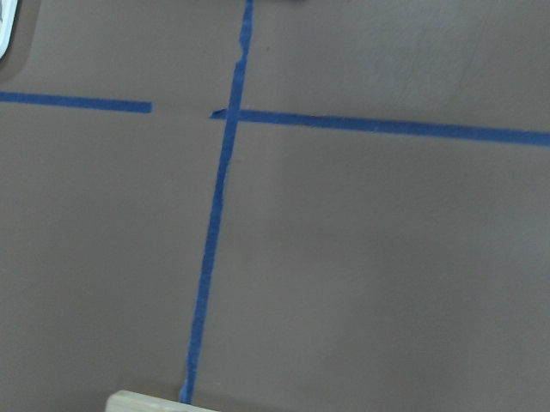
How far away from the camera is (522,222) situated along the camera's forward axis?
271 millimetres

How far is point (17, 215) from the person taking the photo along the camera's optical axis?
1.156ft

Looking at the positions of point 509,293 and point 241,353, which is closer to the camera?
point 509,293

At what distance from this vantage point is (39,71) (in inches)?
14.49

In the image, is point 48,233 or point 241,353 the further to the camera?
point 48,233

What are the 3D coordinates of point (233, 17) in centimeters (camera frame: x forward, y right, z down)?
(33.5, -3.6, -15.8)

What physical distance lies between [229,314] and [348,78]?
204 mm

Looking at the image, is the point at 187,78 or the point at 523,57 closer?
the point at 523,57

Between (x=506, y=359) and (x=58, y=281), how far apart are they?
34.7cm

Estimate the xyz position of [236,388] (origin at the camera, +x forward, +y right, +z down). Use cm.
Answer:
(29.4, -2.9, 13.6)

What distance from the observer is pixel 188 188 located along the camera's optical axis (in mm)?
322

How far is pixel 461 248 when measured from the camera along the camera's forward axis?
0.276 m

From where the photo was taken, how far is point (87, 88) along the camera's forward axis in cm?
35.5

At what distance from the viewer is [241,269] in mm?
305

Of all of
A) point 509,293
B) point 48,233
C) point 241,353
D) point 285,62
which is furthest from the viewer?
point 48,233

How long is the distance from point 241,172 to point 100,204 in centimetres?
12.7

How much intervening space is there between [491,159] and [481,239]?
0.057 m

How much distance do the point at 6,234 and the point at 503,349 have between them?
406 mm

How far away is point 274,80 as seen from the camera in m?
0.320

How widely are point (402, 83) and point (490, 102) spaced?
0.063 m

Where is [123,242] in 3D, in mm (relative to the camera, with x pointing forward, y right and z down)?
(328, -126, 31)

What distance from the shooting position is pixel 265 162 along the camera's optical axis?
0.312 meters

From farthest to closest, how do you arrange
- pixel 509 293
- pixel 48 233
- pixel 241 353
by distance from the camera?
pixel 48 233 > pixel 241 353 > pixel 509 293
